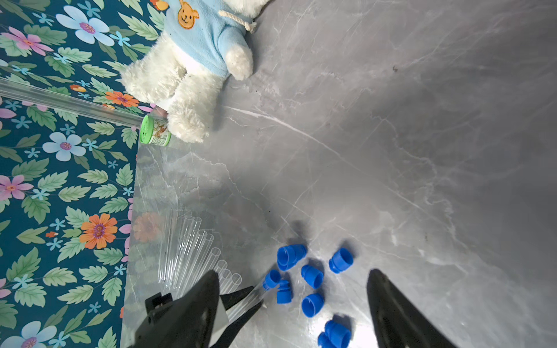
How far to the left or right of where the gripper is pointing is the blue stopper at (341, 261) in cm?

4.6 cm to the right

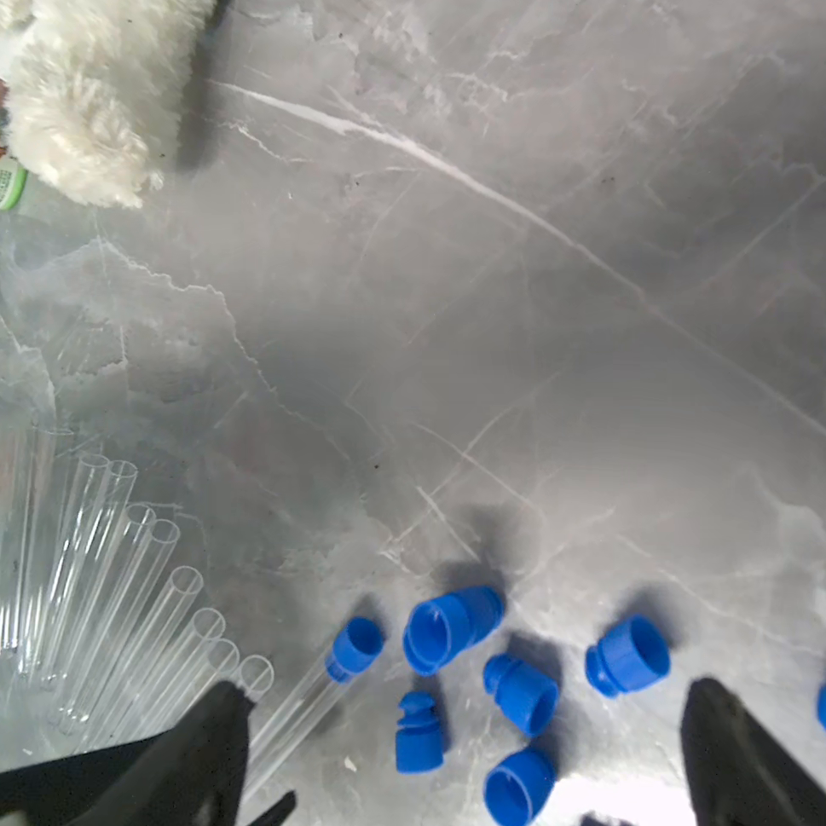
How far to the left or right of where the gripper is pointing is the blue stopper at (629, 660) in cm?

4.5 cm to the right

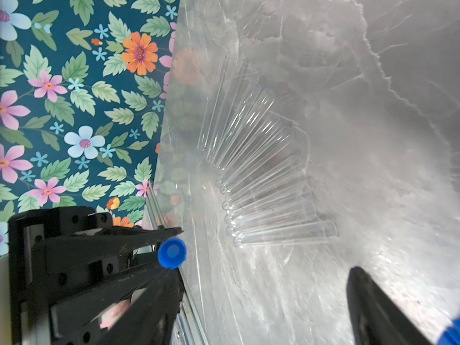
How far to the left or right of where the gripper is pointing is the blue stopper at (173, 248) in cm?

4.8 cm to the left

